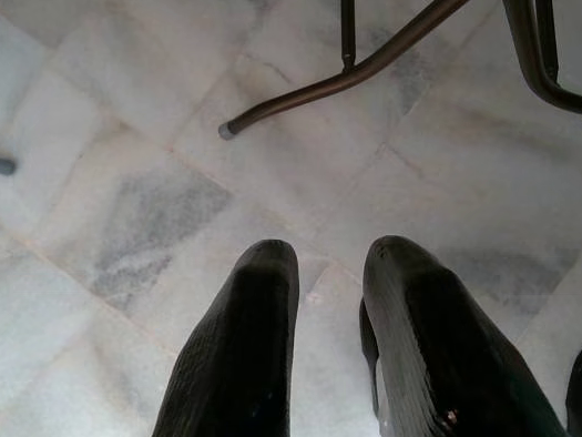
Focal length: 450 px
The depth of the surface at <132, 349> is 693mm.
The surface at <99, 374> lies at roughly 693mm from the camera.
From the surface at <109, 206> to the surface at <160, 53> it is 285mm.
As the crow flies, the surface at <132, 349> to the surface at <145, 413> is 95mm.
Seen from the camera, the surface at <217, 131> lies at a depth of 742mm.
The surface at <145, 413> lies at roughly 674mm from the camera.
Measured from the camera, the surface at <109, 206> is 740mm away.
